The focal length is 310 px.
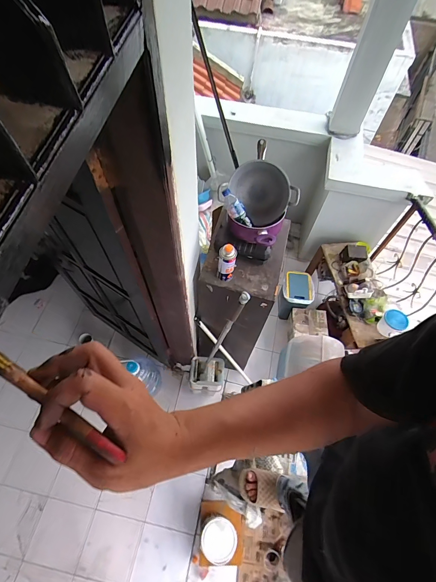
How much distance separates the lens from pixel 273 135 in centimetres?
251.3

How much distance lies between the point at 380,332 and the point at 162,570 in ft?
6.50

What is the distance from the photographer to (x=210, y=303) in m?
1.44

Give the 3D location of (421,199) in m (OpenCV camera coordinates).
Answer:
(1.459, -0.658, 2.212)

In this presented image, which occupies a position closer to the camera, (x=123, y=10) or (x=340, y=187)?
(x=123, y=10)

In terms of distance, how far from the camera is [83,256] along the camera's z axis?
1276 mm

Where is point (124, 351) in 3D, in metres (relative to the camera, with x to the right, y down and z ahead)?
(-0.734, 0.475, 2.423)

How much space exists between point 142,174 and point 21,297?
2.22 meters

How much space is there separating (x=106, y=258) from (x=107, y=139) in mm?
575

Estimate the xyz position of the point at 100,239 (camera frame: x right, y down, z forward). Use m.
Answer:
(-0.385, -0.169, 1.010)

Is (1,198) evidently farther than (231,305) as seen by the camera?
No

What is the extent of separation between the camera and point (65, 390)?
20.5cm

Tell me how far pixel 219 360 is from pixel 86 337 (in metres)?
0.93

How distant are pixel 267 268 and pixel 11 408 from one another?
6.628 feet

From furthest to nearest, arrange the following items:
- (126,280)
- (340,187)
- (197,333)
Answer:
(340,187)
(197,333)
(126,280)

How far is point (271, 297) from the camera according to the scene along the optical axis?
1285mm

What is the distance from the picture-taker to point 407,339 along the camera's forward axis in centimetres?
31.6

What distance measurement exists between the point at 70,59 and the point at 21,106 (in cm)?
9.3

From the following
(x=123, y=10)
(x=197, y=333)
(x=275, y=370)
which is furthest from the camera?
(x=275, y=370)

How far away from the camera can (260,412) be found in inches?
11.70

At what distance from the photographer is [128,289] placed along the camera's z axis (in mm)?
1251

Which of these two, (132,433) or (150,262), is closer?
(132,433)

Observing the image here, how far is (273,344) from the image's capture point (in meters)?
2.41
